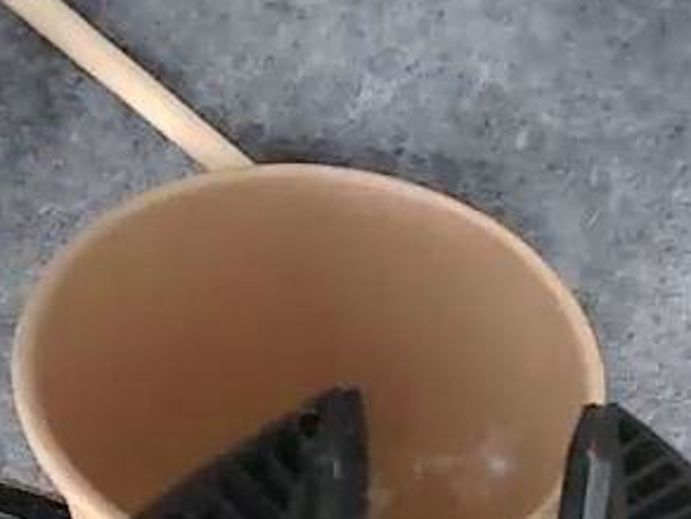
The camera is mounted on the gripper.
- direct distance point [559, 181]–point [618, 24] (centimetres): 2.7
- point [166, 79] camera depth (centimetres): 16.9
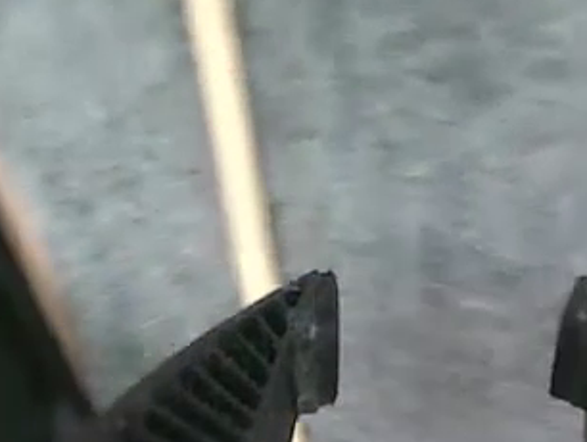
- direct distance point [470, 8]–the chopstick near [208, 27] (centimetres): 4.2
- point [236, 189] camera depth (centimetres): 15.1
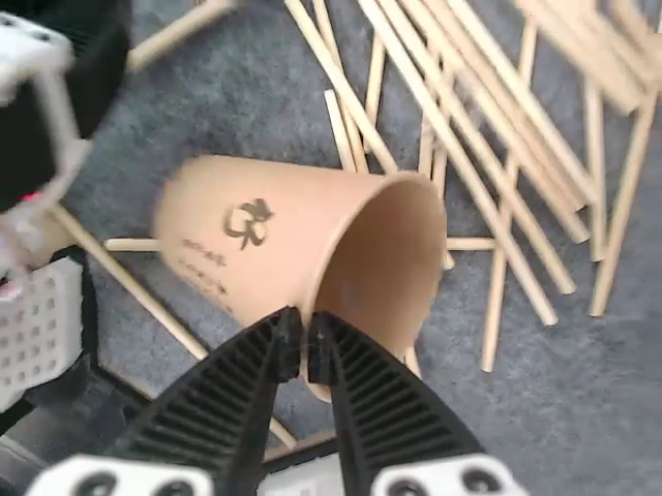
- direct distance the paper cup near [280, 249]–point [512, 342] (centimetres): 15.1
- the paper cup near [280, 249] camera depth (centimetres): 15.2
